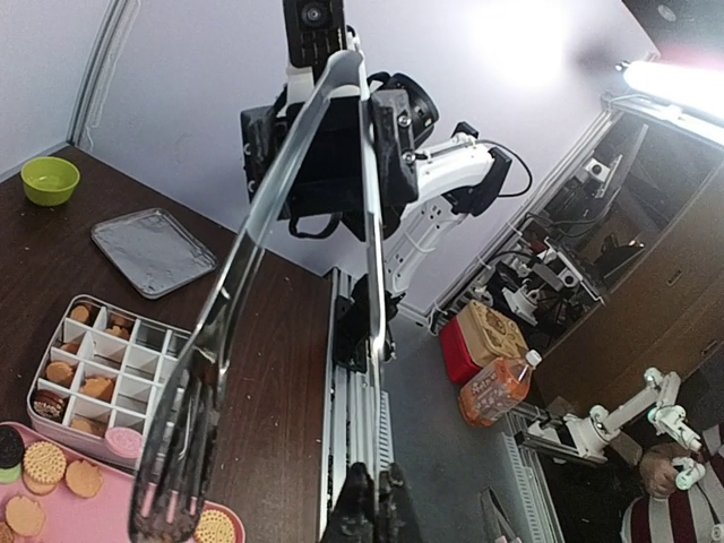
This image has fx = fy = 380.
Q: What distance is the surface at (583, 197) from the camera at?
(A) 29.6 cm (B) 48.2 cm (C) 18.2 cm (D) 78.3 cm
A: (D)
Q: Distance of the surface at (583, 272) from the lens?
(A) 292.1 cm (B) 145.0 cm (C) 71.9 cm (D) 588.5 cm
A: (C)
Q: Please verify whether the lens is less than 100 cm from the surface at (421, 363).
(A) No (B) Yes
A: (B)
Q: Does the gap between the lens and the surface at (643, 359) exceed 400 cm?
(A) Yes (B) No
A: (B)
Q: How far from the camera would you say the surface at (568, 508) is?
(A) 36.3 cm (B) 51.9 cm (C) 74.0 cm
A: (C)
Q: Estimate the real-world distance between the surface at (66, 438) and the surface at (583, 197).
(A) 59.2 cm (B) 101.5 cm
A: (B)
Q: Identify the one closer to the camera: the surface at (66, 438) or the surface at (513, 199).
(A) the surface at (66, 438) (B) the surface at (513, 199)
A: (A)
